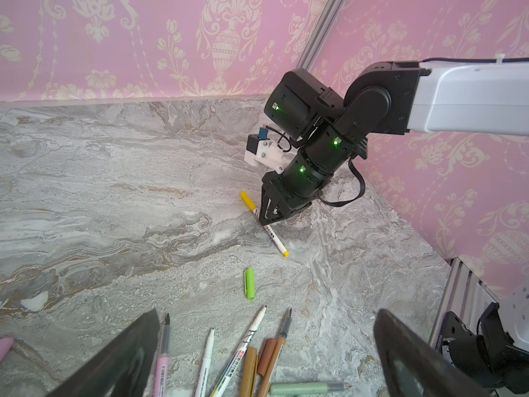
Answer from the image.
If you stood in front of the camera facing into its lens, which hand would be on the side of the pink pen at pixel (164, 359): right or left?
A. right B. left
A.
If a person has spotted the pink pen at pixel (164, 359), is looking leftward in the picture the right advice for finding the brown pen at pixel (278, 346)?
A. yes B. no
B.
